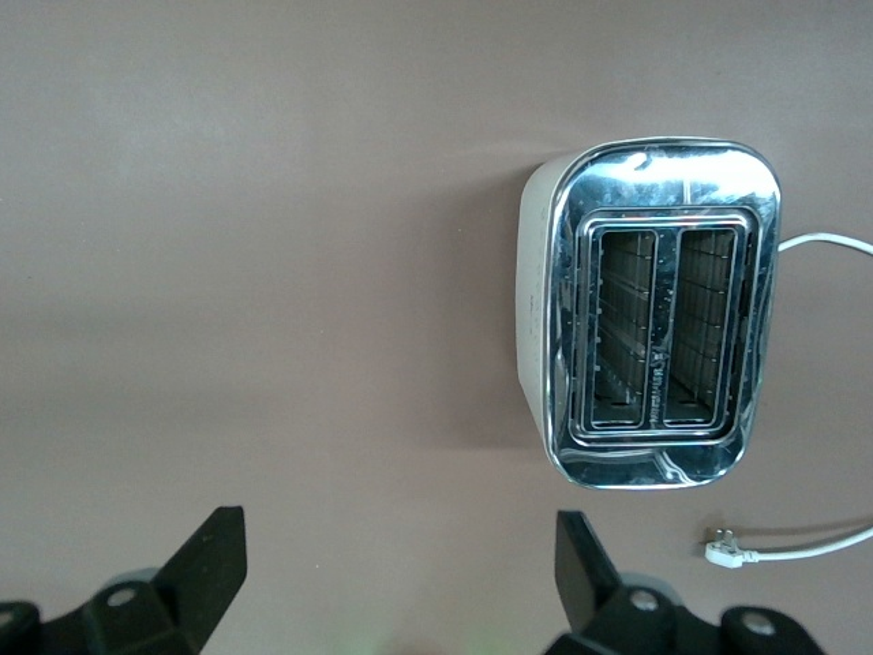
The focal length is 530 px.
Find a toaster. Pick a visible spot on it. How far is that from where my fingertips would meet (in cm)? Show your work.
Where the fingertips would meet: pixel (405, 522), depth ~ 16.4 cm
Toaster: pixel (660, 314), depth ~ 35.6 cm
Forward = object depth - fingertip depth = 35.6 - 16.4 = 19.2 cm
Right of the fingertips ~ 16.0 cm
Down from the fingertips ~ -7.0 cm
Straight-line distance = sqrt(forward**2 + right**2 + down**2) = sqrt(19.2**2 + 16.0**2 + (-7.0)**2) = 26.0 cm
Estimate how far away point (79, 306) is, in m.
0.542
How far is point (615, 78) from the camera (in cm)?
48.4
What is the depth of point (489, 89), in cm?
48.7
